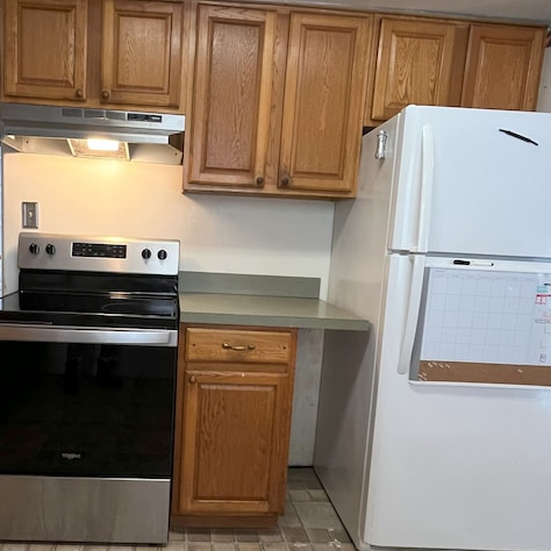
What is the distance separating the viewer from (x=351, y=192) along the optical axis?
214cm

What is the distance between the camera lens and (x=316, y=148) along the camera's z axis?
2.12 m

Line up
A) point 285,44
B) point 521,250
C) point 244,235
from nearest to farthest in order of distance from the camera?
point 521,250
point 285,44
point 244,235

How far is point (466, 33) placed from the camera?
84.0 inches

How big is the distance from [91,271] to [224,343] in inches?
31.3

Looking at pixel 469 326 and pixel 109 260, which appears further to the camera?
pixel 109 260

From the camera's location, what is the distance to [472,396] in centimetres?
179

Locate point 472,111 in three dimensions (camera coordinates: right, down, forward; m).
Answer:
(0.64, -0.54, 1.67)

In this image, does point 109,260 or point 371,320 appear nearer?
point 371,320

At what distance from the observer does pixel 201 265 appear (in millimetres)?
2438

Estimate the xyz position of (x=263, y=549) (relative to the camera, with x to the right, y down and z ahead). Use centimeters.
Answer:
(-5, 105, 190)

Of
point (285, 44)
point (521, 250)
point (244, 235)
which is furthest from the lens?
point (244, 235)

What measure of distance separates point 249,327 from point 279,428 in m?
0.41

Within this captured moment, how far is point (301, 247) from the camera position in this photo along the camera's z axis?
2496 mm

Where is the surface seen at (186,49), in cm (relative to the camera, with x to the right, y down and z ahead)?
(-36, -90, 201)

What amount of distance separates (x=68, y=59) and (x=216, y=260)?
106 centimetres

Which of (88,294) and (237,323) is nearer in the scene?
(237,323)

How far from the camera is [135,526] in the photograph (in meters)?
1.83

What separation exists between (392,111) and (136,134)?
105 centimetres

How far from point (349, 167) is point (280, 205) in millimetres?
449

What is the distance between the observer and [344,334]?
224 cm

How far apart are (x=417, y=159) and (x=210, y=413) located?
116 cm

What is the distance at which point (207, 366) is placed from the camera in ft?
6.07
